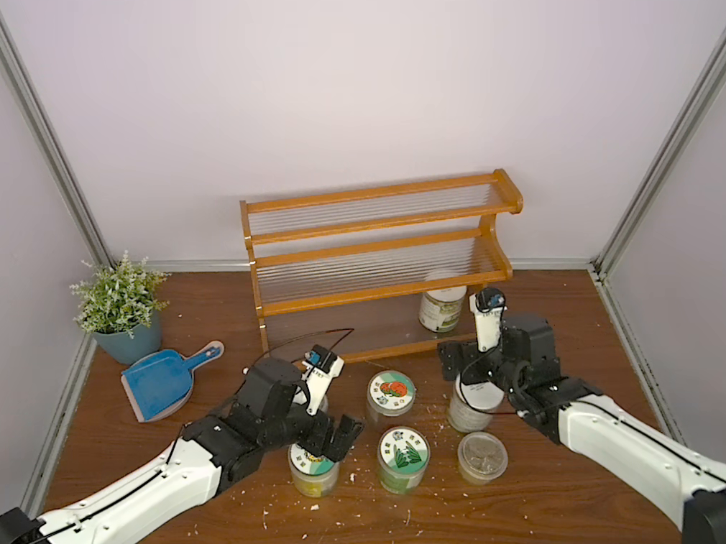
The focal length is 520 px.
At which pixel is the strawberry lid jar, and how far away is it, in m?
(389, 393), 0.916 m
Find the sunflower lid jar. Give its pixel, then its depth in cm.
(312, 476), 82.7 cm
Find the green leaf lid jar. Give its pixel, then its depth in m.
(403, 453), 0.845 m
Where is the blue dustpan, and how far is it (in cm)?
(157, 383), 102.8 cm
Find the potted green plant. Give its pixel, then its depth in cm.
(120, 303), 97.2 cm
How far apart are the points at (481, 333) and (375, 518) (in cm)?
35.2
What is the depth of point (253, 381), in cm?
63.1
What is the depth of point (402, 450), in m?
0.849
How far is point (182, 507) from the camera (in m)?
0.549
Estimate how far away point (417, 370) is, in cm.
105.3
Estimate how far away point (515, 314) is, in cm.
71.3
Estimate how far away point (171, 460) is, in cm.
55.5
